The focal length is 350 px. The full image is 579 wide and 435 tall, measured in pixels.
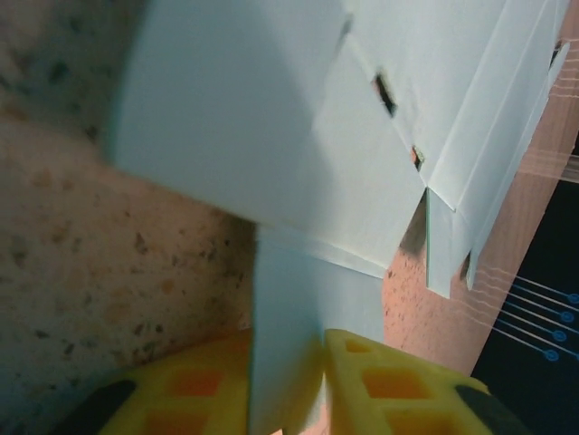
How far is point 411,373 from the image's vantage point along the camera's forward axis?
0.068 metres

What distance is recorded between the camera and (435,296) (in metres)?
0.236

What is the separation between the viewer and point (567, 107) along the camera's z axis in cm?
43.7

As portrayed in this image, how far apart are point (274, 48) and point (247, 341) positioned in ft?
0.211

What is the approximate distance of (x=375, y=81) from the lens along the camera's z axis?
0.104 m

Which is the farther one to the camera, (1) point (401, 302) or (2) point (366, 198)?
(1) point (401, 302)

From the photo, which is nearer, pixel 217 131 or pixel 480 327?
pixel 217 131

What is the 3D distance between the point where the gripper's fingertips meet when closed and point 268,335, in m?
0.023

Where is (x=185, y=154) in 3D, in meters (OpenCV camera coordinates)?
(-0.019, -0.011, 0.064)

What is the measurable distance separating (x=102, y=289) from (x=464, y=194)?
201 millimetres

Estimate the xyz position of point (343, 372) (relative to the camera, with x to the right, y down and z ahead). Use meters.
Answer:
(0.010, 0.030, 0.067)

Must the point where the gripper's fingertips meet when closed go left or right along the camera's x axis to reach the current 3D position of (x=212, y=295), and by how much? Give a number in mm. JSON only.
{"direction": "left", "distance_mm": 19}

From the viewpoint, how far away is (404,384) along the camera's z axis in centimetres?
6.8

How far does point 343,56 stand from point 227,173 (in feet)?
0.145

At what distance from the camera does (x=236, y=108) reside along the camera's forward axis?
6.9cm

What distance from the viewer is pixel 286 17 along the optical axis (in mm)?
71

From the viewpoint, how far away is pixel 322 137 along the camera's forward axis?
92 millimetres

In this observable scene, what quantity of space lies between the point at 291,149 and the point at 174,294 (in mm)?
42

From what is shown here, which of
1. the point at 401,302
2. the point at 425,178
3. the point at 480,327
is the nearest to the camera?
the point at 425,178

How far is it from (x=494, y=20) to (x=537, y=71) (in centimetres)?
12.9

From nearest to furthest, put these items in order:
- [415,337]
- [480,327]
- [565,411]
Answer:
[415,337]
[480,327]
[565,411]

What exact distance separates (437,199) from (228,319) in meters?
0.126

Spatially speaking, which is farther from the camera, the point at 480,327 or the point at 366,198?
the point at 480,327

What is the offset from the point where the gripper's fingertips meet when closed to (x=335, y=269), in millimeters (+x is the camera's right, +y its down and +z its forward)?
(13, -18, 17)

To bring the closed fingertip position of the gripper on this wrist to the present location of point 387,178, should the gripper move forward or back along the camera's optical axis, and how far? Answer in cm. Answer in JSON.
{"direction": "forward", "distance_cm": 3.3}

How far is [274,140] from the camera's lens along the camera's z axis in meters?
0.079

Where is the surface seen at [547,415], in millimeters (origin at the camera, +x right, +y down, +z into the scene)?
(408, 313, 552)
